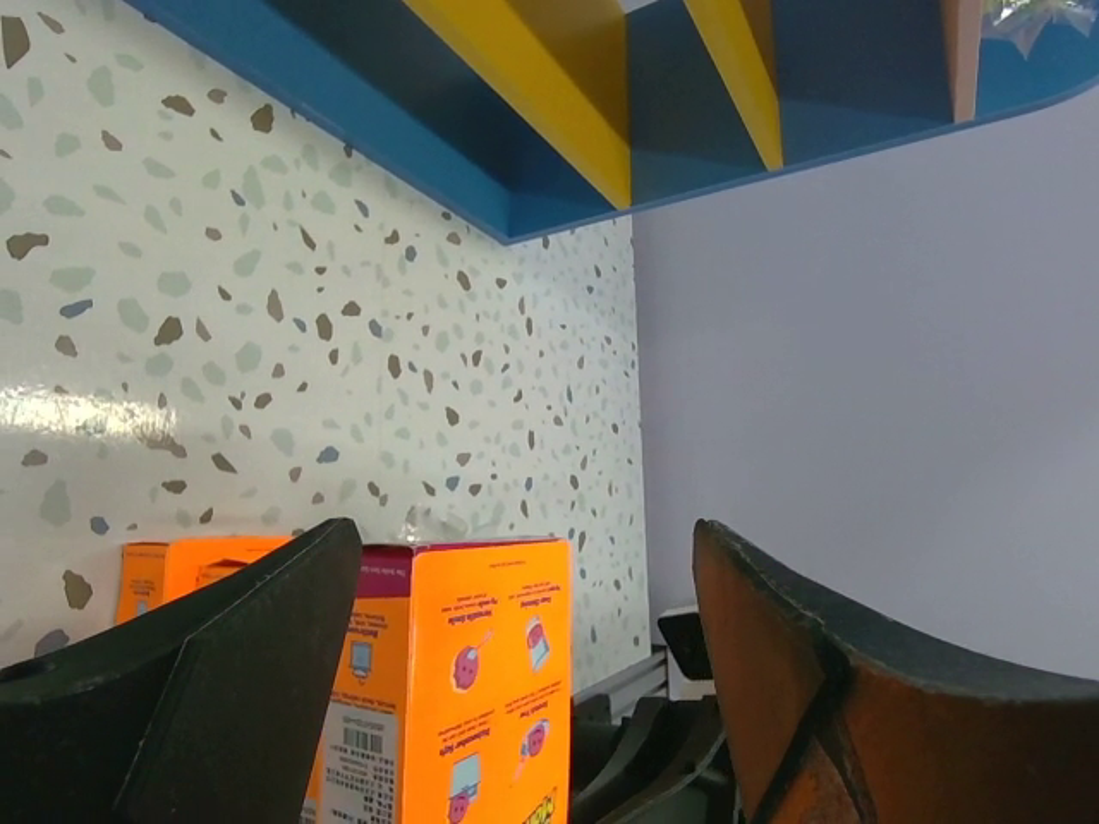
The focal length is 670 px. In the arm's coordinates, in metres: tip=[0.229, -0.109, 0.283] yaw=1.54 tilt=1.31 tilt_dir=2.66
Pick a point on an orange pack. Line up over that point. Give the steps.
Orange pack: pixel (452, 690)
Where the gripper would land: left of the picture
Gap right in the picture ≈ 0.063 m
Gap up in the picture ≈ -0.050 m
Picture right, in the arm's axes = (cos(yaw), sin(yaw)) = (cos(1.54), sin(1.54)) = (0.031, 1.000)
Picture up, in the arm's axes = (-sin(yaw), cos(yaw)) = (-1.000, 0.031)
Move = gap right × picture right + gap up × picture up = 0.063 × (0.031, 1.000) + (-0.050) × (-1.000, 0.031) = (0.052, 0.061) m
New position = tip + move = (0.229, -0.109) + (0.052, 0.061) = (0.281, -0.048) m
Length of the move = √(0.052² + 0.061²) = 0.080 m
Already lined up (within 0.02 m)? 0.080 ≥ 0.02, so no
